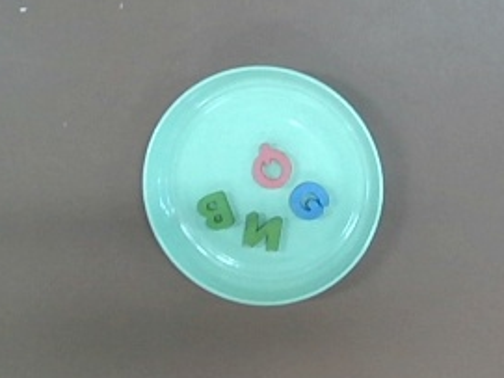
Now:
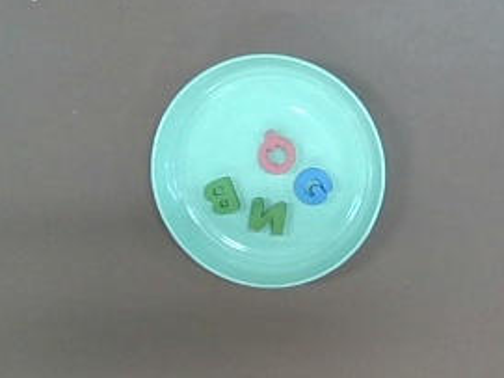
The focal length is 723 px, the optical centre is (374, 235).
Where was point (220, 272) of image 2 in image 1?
[214, 289]
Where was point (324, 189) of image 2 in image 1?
[320, 203]
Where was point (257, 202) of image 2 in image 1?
[252, 216]
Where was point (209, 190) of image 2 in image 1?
[202, 205]
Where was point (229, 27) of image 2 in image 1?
[223, 37]
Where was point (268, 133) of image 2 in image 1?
[263, 146]
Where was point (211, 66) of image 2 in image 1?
[204, 77]
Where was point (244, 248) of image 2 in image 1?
[239, 264]
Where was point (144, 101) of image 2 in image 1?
[136, 114]
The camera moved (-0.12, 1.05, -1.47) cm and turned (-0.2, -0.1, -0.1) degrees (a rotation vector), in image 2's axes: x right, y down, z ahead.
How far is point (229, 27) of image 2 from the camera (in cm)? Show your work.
Match in image 1: (223, 37)
Lens distortion: small
Corrected for the turn = (223, 37) rotated by (0.2, 0.1, 0.1) degrees = (225, 34)
Shift in y = 34 - 27 = 7 px, too small to triangulate
Depth by eye: about 60.8 cm
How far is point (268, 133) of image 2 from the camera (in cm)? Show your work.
Match in image 1: (263, 146)
Lens distortion: small
Corrected for the turn = (263, 146) rotated by (0.2, 0.1, 0.1) degrees = (264, 143)
Shift in y = 143 - 133 = 10 px
Pixels from centre = 143 - 235 = -92 px
Depth = (focal length * move down - pixels from centre * move ahead) / shift = (723 * 1.05 - (-92) * (-1.47)) / 10 = (759.15 - 135.24) / 10 = 623.91 / 10 = 62.4 cm
